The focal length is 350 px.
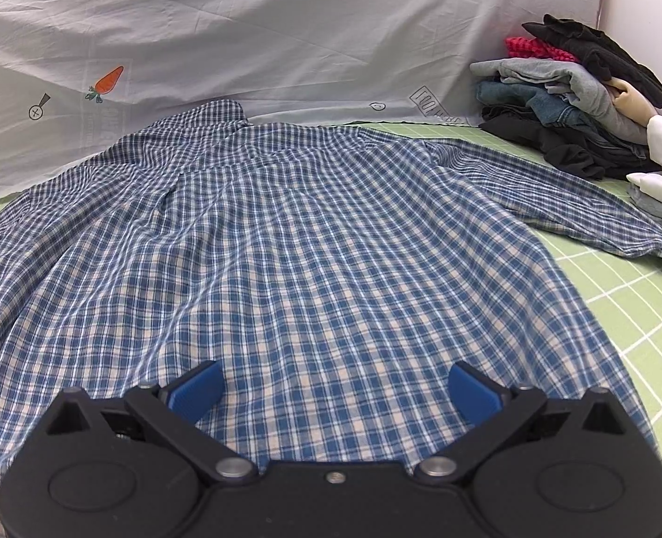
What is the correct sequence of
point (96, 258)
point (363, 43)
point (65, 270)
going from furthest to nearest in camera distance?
point (363, 43) → point (96, 258) → point (65, 270)

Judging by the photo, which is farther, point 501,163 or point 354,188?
point 501,163

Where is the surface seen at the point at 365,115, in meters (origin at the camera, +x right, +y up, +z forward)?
(0.056, 0.256, 0.542)

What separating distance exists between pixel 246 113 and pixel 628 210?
54.6 cm

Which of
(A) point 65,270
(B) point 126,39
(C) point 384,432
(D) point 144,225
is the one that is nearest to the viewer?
(C) point 384,432

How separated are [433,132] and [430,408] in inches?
18.94

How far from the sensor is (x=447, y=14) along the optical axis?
45.1 centimetres

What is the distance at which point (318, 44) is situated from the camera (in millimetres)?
481

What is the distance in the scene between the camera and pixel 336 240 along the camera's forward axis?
23.7cm

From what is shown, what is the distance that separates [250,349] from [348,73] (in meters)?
0.512

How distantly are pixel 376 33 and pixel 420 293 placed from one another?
49.3cm

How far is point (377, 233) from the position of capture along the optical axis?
9.84 inches

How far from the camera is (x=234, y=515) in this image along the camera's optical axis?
0.043 metres

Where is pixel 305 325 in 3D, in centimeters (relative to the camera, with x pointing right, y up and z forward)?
(-1.3, -2.9, 17.5)

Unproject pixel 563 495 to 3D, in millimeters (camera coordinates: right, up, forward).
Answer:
(39, -37, 39)

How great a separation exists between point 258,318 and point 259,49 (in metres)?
0.476

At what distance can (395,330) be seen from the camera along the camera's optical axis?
171 mm

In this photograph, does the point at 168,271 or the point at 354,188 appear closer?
the point at 168,271

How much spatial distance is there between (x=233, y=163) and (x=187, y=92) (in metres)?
0.236

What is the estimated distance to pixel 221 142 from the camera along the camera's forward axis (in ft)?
1.246

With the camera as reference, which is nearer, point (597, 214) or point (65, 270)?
point (65, 270)

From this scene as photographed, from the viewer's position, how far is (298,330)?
0.559ft

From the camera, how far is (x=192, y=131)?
443 millimetres
